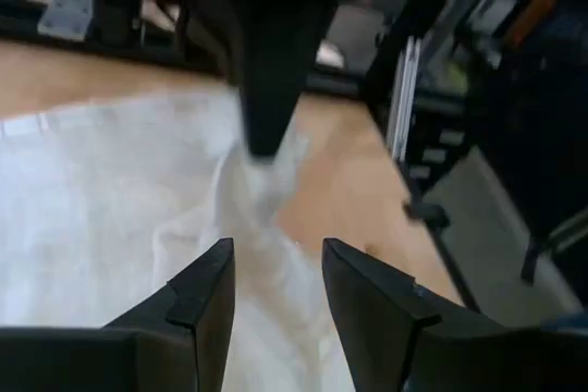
How far away along the pointing direction is the towel seen at (59, 206) from the gripper fingertips? Roughly is fine.
0.17 m
Determine the left-right offset of the towel seen at (59, 206) from the fingertips. Roughly is fine.
left 0.16 m
